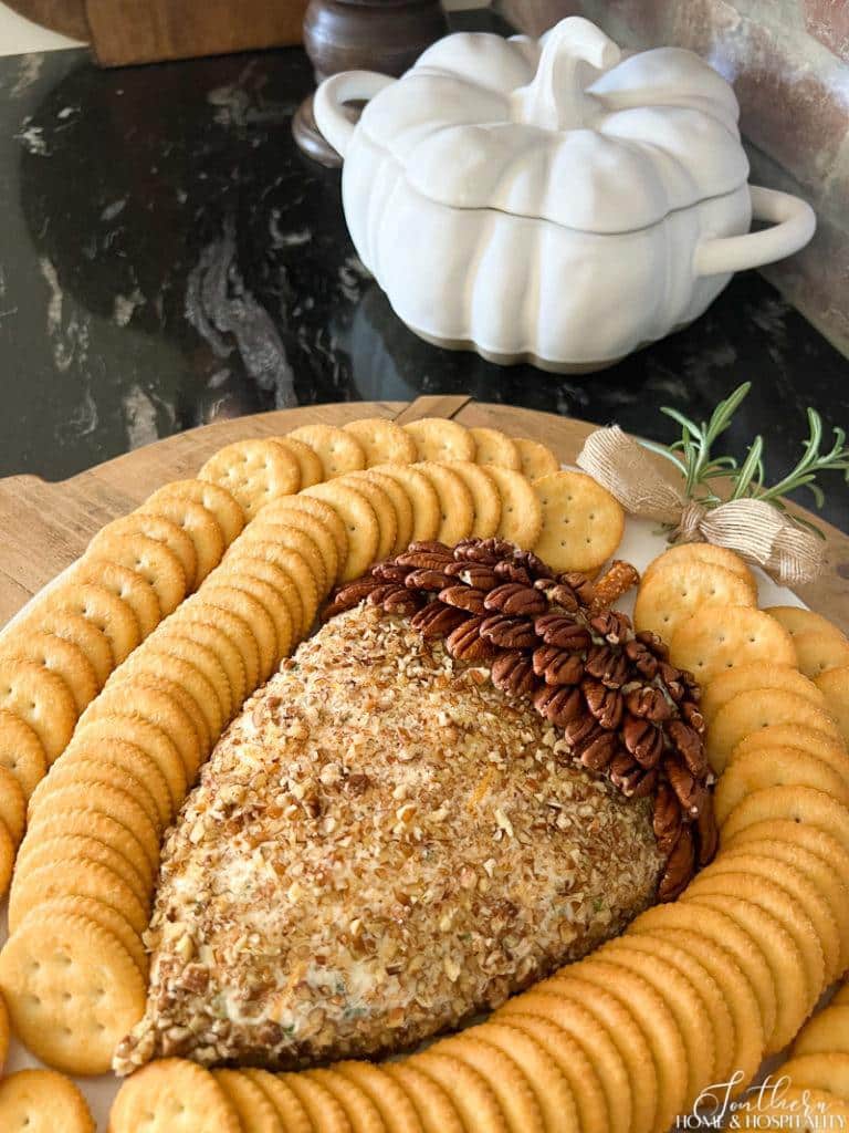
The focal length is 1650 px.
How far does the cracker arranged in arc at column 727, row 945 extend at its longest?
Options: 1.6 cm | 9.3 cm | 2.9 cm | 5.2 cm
5.2 cm
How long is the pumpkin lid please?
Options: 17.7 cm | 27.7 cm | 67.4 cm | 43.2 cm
17.7 cm
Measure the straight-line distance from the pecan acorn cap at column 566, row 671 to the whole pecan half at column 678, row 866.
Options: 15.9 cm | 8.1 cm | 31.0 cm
8.1 cm
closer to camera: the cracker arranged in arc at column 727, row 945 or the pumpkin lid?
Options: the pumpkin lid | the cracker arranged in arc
the cracker arranged in arc
